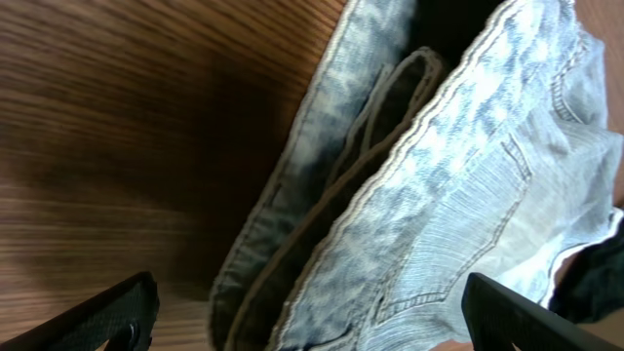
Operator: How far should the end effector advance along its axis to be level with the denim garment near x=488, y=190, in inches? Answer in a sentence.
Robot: The approach-axis offset between the TCP and the denim garment near x=488, y=190 is 4.2 inches.
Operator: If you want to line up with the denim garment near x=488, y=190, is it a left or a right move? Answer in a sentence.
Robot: Relative to the gripper, the denim garment near x=488, y=190 is on the right.
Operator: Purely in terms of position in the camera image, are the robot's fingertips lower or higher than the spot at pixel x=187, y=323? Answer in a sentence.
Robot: In the camera image, the robot's fingertips appear higher than the spot at pixel x=187, y=323.
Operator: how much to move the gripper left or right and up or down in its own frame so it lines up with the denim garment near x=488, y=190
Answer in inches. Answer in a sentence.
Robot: Aligning the claw with the denim garment near x=488, y=190 in the gripper frame takes 4.5 inches right and 1.0 inches down.
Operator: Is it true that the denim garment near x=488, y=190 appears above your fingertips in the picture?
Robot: Yes.
